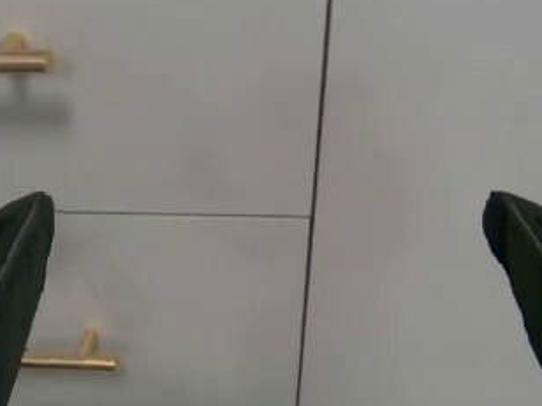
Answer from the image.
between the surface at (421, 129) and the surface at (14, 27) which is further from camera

The surface at (421, 129) sits farther back.

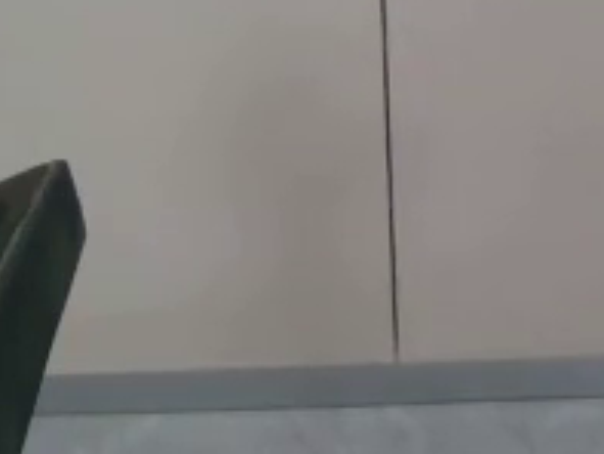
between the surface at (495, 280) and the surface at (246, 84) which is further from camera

The surface at (495, 280) sits farther back.

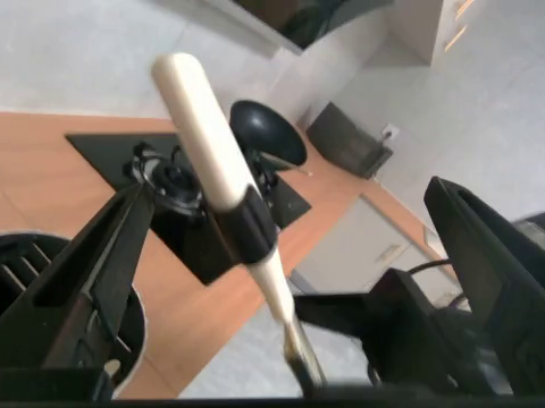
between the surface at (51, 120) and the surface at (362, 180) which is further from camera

The surface at (362, 180) sits farther back.

